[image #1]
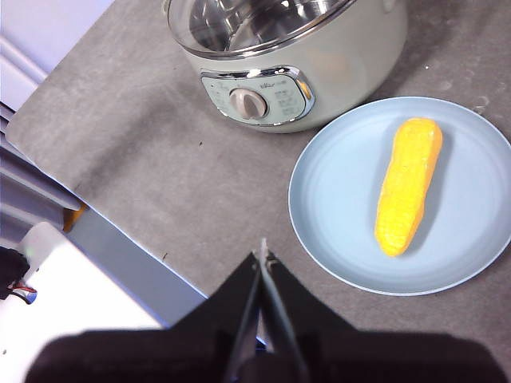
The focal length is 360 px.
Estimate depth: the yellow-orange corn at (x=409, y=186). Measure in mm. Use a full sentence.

In camera coordinates, the yellow-orange corn at (x=409, y=186) has a depth of 308 millimetres.

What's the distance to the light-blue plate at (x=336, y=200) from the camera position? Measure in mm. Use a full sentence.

The light-blue plate at (x=336, y=200) appears at a camera distance of 364 millimetres.

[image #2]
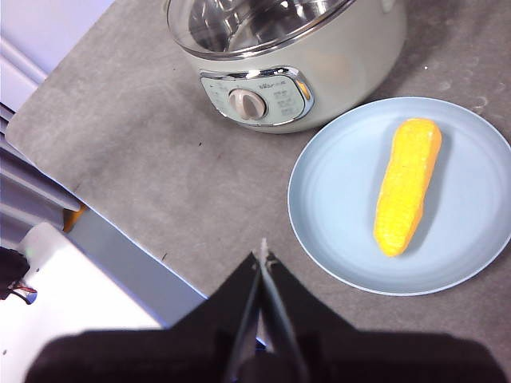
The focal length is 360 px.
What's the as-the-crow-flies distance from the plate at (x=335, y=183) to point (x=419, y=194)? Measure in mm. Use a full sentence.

Between the plate at (x=335, y=183) and point (x=419, y=194), the distance is 90 millimetres.

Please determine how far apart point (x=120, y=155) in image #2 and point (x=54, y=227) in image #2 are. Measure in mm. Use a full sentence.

The distance of point (x=120, y=155) in image #2 from point (x=54, y=227) in image #2 is about 143 millimetres.

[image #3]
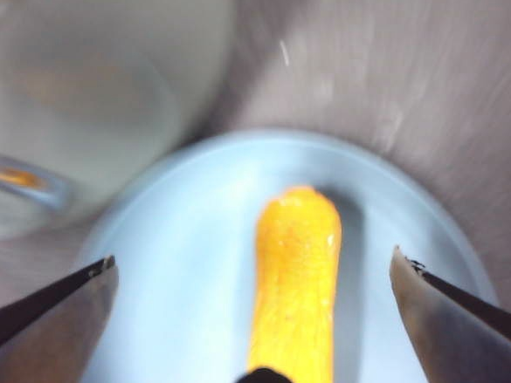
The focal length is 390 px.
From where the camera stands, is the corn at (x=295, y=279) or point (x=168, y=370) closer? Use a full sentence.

Of the corn at (x=295, y=279) and point (x=168, y=370), nearest the camera position is the corn at (x=295, y=279).

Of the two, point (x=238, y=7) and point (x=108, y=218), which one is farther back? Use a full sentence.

Depth comparison of point (x=238, y=7) and point (x=108, y=218): the farther is point (x=238, y=7).

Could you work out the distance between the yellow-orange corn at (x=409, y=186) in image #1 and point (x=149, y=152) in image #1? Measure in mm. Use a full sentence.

The actual distance between the yellow-orange corn at (x=409, y=186) in image #1 and point (x=149, y=152) in image #1 is close to 359 millimetres.

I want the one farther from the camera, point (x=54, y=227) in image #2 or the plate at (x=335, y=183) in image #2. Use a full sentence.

In terms of distance to the camera, between point (x=54, y=227) in image #2 and the plate at (x=335, y=183) in image #2 the larger belongs to point (x=54, y=227) in image #2.

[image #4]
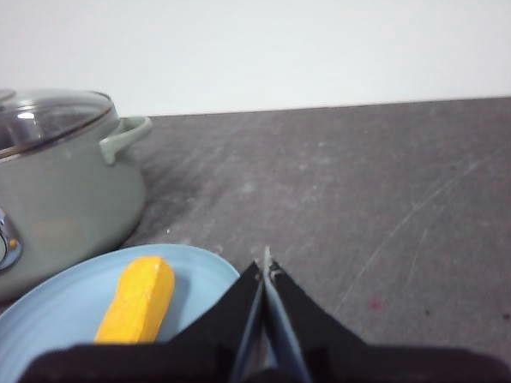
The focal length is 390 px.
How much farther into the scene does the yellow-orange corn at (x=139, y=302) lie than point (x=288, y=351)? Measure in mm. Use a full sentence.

Taking point (x=288, y=351) as the reference, the yellow-orange corn at (x=139, y=302) is farther away by 193 millimetres.

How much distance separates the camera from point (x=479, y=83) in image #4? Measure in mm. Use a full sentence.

Relative to the camera, point (x=479, y=83) in image #4 sits at a depth of 664 millimetres.

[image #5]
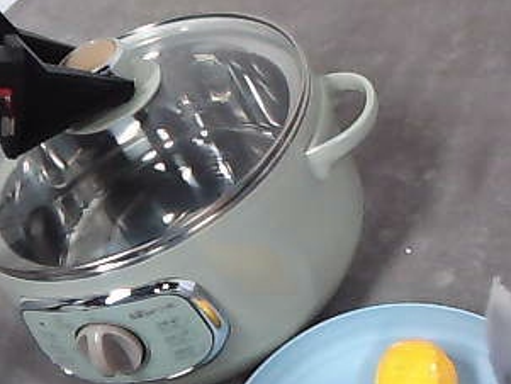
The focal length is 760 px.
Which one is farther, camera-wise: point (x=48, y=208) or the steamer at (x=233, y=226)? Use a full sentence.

Comparing point (x=48, y=208) with the steamer at (x=233, y=226), the object at greater depth is point (x=48, y=208).

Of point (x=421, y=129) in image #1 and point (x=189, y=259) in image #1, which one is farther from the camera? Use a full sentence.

Looking at point (x=189, y=259) in image #1 and point (x=421, y=129) in image #1, the one further back is point (x=189, y=259) in image #1.

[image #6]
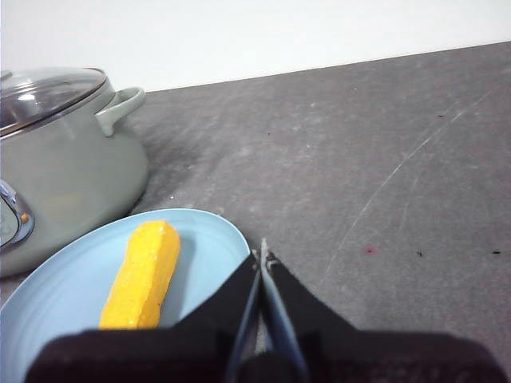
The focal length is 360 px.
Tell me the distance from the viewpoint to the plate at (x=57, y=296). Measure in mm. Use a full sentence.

The plate at (x=57, y=296) has a depth from the camera of 308 millimetres.

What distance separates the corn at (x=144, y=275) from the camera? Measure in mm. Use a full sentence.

Looking through the camera, the corn at (x=144, y=275) is about 262 millimetres away.

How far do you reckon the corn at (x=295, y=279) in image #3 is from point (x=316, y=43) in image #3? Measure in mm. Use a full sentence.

The distance separating the corn at (x=295, y=279) in image #3 and point (x=316, y=43) in image #3 is roughly 146 millimetres.

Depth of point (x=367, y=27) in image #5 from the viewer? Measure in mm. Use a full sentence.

Point (x=367, y=27) in image #5 appears at a camera distance of 713 millimetres.

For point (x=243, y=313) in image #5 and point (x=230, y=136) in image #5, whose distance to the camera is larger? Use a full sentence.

Comparing point (x=243, y=313) in image #5 with point (x=230, y=136) in image #5, the object at greater depth is point (x=230, y=136) in image #5.

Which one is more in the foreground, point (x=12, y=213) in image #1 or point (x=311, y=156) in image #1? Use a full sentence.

Of point (x=12, y=213) in image #1 and point (x=311, y=156) in image #1, the shallower in depth is point (x=311, y=156) in image #1.

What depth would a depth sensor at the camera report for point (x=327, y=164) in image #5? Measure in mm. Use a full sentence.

The scene depth at point (x=327, y=164) in image #5 is 434 millimetres.

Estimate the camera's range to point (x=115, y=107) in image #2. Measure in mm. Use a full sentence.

Point (x=115, y=107) in image #2 appears at a camera distance of 603 millimetres.

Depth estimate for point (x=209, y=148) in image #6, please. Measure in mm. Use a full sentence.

Relative to the camera, point (x=209, y=148) in image #6 sits at a depth of 514 millimetres.

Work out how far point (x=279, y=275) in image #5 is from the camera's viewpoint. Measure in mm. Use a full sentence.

The camera sees point (x=279, y=275) in image #5 at a depth of 435 millimetres.

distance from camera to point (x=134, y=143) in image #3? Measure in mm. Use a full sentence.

From the lens, point (x=134, y=143) in image #3 is about 185 millimetres away.

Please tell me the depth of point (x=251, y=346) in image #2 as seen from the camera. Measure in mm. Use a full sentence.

The range from the camera to point (x=251, y=346) in image #2 is 105 millimetres.

